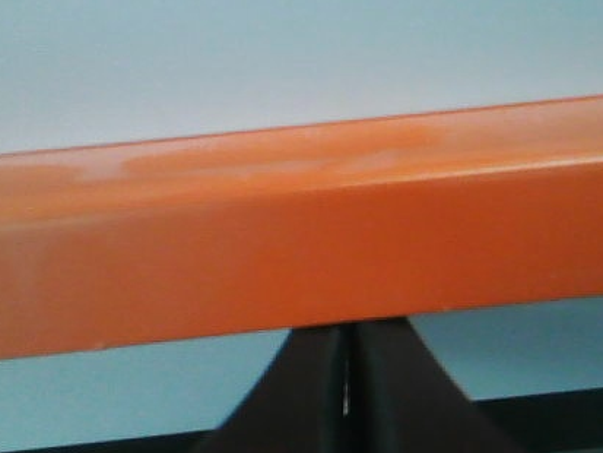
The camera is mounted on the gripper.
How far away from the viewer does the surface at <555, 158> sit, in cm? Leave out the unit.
9.6
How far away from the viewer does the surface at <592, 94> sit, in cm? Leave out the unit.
11.2
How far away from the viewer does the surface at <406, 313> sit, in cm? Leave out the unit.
10.2
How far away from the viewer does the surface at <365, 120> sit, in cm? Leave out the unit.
11.3
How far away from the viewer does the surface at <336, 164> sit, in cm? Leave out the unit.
10.4
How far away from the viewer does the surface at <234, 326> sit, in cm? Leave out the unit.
10.3
